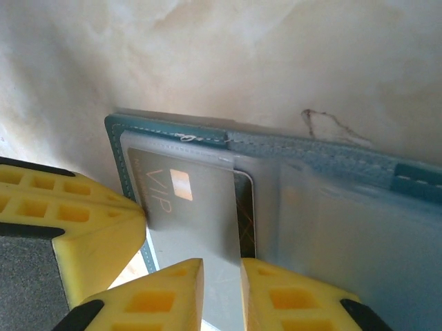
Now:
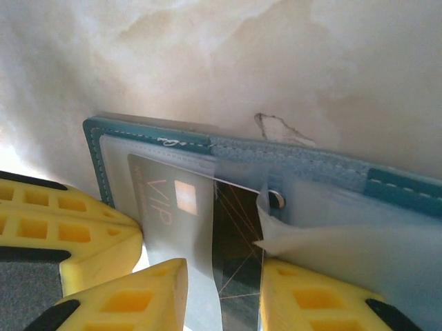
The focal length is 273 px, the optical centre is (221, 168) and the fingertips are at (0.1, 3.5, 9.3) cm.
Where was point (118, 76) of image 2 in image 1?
[152, 69]
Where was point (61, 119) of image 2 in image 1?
[93, 113]
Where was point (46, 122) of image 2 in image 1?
[79, 116]
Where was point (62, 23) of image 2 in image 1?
[96, 12]
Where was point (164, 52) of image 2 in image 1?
[203, 41]
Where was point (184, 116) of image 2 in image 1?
[221, 111]
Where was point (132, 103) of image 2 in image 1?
[166, 98]
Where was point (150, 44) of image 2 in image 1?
[187, 33]
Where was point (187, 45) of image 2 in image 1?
[229, 34]
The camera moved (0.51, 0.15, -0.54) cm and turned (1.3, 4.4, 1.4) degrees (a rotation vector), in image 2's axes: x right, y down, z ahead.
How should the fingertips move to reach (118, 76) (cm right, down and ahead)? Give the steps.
In image 1: (152, 69)
Lens distortion: small
With the camera's turn undone = (152, 69) rotated by (-1.3, -4.4, -1.4) degrees = (127, 76)
Shift in x = 127 − 118 = 9 px, too small to triangulate
Depth by eye ≈ 9.1 cm
Right of the camera = (x − centre x) × depth / focal length = (118 − 221) × 9.1 / 273 = -3.4 cm
Down from the camera = (y − centre y) × depth / focal length = (76 − 168) × 9.1 / 273 = -3.1 cm
Offset = (right, down, depth) − fingertips = (-3.4, -3.1, 9.1) − (0.1, 3.5, 9.3) = (-3.5, -6.6, -0.2) cm
If I closed now, would that point be between the fingertips? no
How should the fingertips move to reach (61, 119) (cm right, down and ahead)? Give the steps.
In image 1: (93, 113)
Lens distortion: small
With the camera's turn undone = (93, 113) rotated by (-1.3, -4.4, -1.4) degrees = (66, 121)
Shift in x = 66 − 61 = 5 px, too small to triangulate
Depth by eye ≈ 11.8 cm
Right of the camera = (x − centre x) × depth / focal length = (61 − 221) × 11.8 / 273 = -6.9 cm
Down from the camera = (y − centre y) × depth / focal length = (119 − 168) × 11.8 / 273 = -2.1 cm
Offset = (right, down, depth) − fingertips = (-6.9, -2.1, 11.8) − (0.1, 3.5, 9.3) = (-7.0, -5.6, 2.5) cm
If I closed now, would that point be between the fingertips? no
